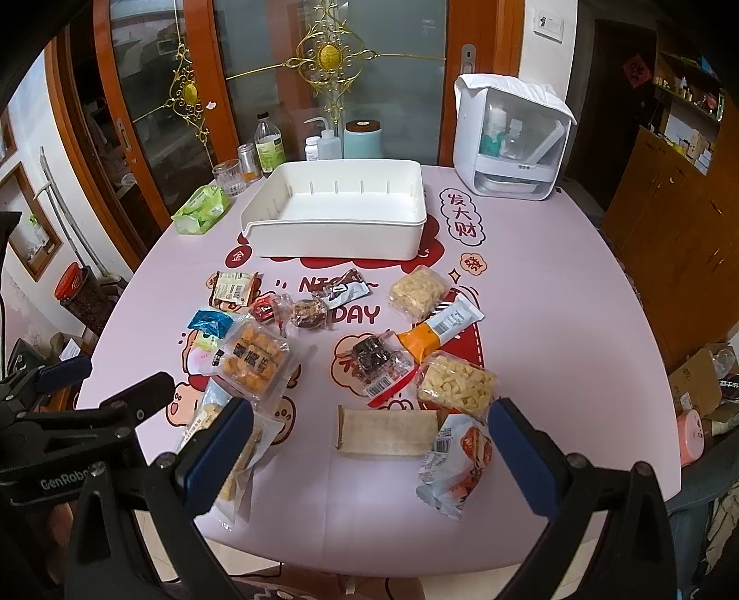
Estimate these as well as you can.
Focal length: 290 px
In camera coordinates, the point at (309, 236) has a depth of forty-four centimetres.
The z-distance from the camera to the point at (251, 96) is fifty-six centimetres.
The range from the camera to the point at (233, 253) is fifty-one centimetres.
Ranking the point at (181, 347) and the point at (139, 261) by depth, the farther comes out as the point at (139, 261).
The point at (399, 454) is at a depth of twenty-eight centimetres.
